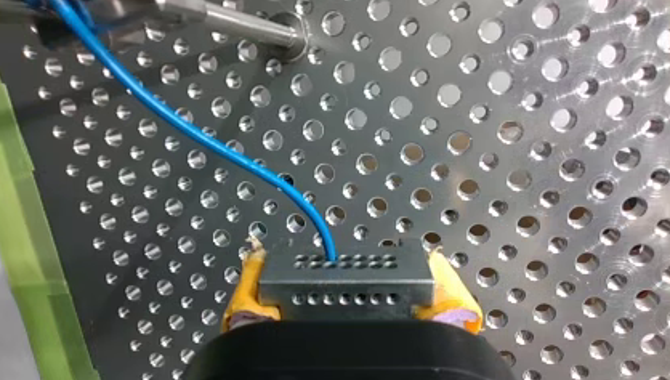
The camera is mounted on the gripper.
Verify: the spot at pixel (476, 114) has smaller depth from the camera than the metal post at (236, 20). no
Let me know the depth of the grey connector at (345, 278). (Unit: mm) Approximately 107 mm.
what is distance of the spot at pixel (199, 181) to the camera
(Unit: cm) About 23.4 cm from the camera.
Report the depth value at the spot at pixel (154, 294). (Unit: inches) It's 10.0 in away.
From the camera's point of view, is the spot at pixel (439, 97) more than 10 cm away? yes
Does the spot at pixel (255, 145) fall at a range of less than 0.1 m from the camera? no
